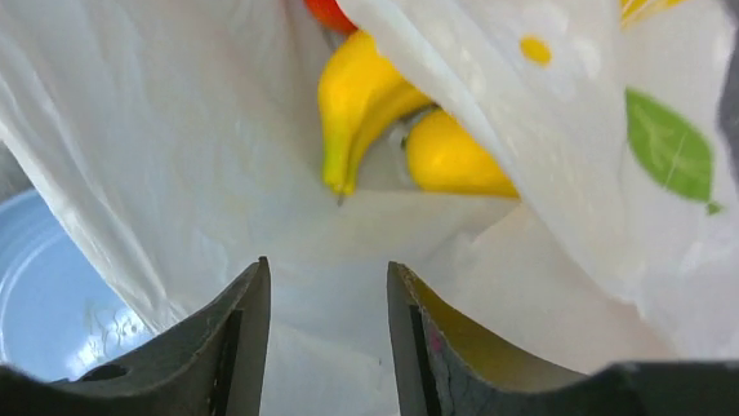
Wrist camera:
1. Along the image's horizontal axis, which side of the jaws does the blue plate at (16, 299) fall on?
left
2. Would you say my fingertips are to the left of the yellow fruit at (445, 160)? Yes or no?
Yes
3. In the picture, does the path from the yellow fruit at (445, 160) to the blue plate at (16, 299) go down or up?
down
